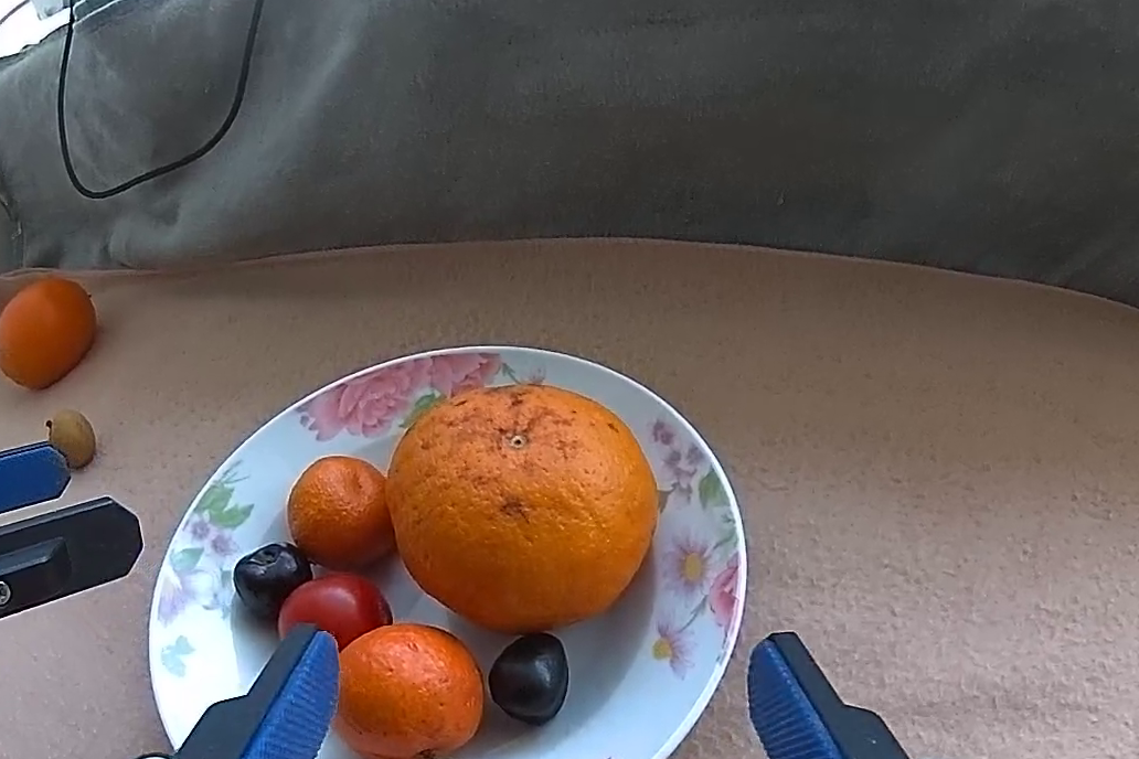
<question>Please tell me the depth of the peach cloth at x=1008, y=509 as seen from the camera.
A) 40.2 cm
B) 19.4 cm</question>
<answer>B)</answer>
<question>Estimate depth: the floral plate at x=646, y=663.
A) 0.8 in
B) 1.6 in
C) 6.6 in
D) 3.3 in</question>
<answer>C)</answer>
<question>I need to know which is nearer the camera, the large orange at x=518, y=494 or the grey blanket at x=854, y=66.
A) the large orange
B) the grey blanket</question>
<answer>A)</answer>
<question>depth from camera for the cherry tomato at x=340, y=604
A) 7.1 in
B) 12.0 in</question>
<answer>A)</answer>
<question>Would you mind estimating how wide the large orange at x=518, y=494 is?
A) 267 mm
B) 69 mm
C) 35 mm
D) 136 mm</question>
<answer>B)</answer>
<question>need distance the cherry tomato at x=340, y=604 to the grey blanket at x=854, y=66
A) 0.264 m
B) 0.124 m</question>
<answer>A)</answer>
